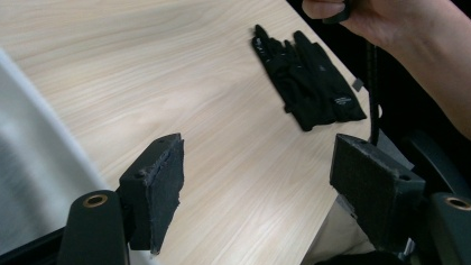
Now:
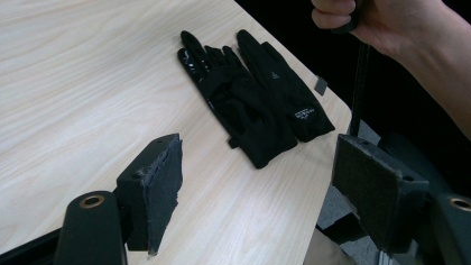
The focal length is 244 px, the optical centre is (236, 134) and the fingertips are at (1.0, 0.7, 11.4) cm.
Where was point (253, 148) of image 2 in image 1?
[302, 116]
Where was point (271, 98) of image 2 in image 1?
[318, 83]
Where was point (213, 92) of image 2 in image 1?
[276, 71]
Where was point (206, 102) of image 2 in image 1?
[270, 77]
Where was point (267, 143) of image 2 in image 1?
[313, 114]
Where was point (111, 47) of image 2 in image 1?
[208, 28]
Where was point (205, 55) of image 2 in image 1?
[271, 44]
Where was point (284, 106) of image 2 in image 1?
[327, 92]
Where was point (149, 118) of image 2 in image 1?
[232, 79]
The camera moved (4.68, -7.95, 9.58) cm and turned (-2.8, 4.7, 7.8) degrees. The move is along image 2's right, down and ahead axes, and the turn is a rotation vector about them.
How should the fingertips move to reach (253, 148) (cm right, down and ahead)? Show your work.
Same point in image 1: (302, 116)
Lens distortion: small
Without the rotation = (302, 116) rotated by (2.8, -4.7, -7.8) degrees = (278, 97)
Disparity in y = 97 − 148 = -51 px
Pixels from centre = 97 − 134 = -37 px
Depth = (focal length × move down − pixels from centre × move ahead) / disparity = (244 × (-7.95) − (-37) × 9.58) / (-51) = (-1939.8 − (-354.46)) / (-51) = -1585.34 / (-51) = 31.1 cm
Right of the camera = (x − centre x) × depth / focal length = (253 − 236) × 31.1 / 244 = 2.2 cm
Down from the camera = (y − centre y) × depth / focal length = (148 − 134) × 31.1 / 244 = 1.8 cm
Offset = (right, down, depth) − fingertips = (2.2, 1.8, 31.1) − (1.0, 0.7, 11.4) = (1.2, 1.1, 19.7) cm
If I closed now, would that point be between the fingertips? no
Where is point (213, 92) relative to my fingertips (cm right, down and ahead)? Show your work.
Same point in image 1: (276, 71)
Lens distortion: small
Without the rotation = (276, 71) rotated by (2.8, -4.7, -7.8) degrees = (246, 55)
Disparity in y = 55 − 92 = -37 px
Pixels from centre = 55 − 134 = -79 px
Depth = (focal length × move down − pixels from centre × move ahead) / disparity = (244 × (-7.95) − (-79) × 9.58) / (-37) = (-1939.8 − (-756.82)) / (-37) = -1182.98 / (-37) = 32.0 cm
Right of the camera = (x − centre x) × depth / focal length = (213 − 236) × 32.0 / 244 = -3.0 cm
Down from the camera = (y − centre y) × depth / focal length = (92 − 134) × 32.0 / 244 = -5.5 cm
Offset = (right, down, depth) − fingertips = (-3.0, -5.5, 32.0) − (1.0, 0.7, 11.4) = (-4.0, -6.2, 20.6) cm
If I closed now, would that point be between the fingertips? no
